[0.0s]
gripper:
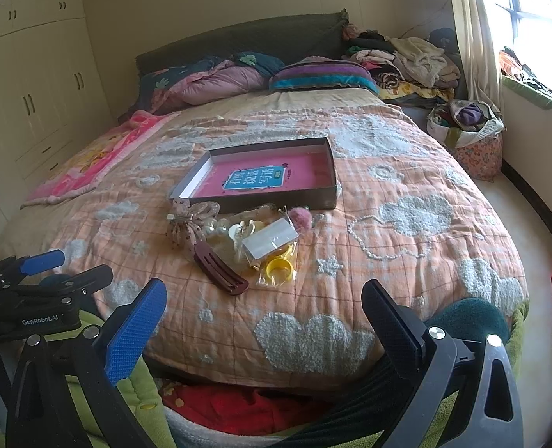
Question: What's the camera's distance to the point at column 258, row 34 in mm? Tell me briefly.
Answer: Roughly 1662 millimetres.

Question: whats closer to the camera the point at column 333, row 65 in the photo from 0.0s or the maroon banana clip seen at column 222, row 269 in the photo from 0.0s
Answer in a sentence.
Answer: The maroon banana clip seen at column 222, row 269 in the photo from 0.0s is in front.

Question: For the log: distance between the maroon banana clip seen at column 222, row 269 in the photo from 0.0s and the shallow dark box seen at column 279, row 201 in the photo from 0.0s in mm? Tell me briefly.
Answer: Roughly 142 millimetres.

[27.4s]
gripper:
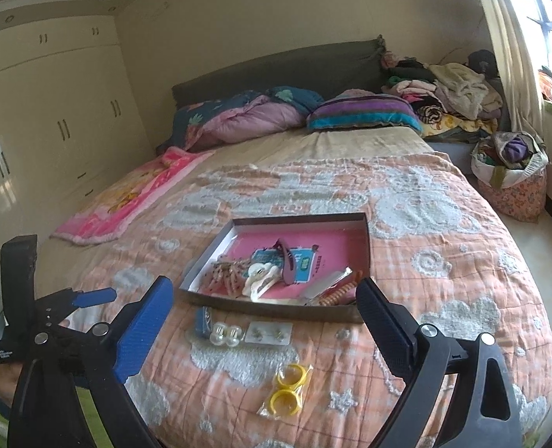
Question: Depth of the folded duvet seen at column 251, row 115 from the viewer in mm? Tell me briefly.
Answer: Around 1388 millimetres.

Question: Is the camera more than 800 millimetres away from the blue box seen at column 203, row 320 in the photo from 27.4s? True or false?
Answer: false

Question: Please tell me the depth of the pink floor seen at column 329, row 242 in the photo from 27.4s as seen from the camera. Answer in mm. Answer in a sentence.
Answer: It's about 459 millimetres away.

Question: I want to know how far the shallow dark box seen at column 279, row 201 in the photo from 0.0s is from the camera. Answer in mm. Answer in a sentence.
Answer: It's 388 millimetres away.

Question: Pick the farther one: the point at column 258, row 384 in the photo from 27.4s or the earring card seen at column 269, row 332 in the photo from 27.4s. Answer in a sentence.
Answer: The earring card seen at column 269, row 332 in the photo from 27.4s is further away.

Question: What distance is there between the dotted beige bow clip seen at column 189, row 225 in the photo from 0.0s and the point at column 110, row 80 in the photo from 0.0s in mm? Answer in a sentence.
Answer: I'd say 3071 millimetres.

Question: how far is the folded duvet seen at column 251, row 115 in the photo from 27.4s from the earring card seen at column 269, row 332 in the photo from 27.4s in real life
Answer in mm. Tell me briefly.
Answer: Best guess: 1365 millimetres.

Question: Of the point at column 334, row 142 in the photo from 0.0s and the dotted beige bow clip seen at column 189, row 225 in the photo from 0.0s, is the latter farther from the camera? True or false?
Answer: false

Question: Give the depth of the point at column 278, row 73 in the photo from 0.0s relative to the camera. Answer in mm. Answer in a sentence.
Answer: I'd say 1254 millimetres.

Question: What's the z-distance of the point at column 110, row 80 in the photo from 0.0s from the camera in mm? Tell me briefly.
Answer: Close to 2017 millimetres.

